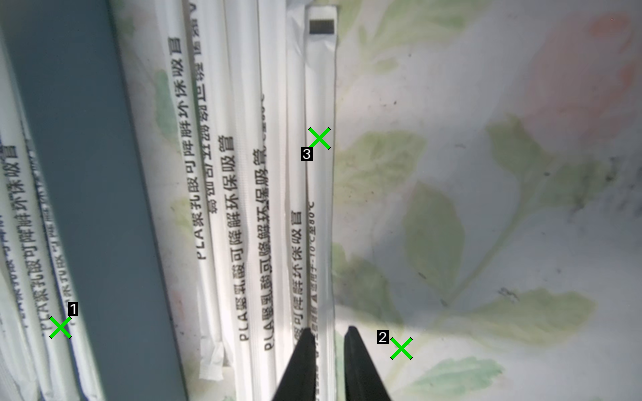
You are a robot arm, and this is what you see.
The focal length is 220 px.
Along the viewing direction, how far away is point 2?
roughly 11.3 cm
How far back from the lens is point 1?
roughly 12.1 cm
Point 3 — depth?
roughly 9.7 cm
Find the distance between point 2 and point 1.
roughly 18.2 cm
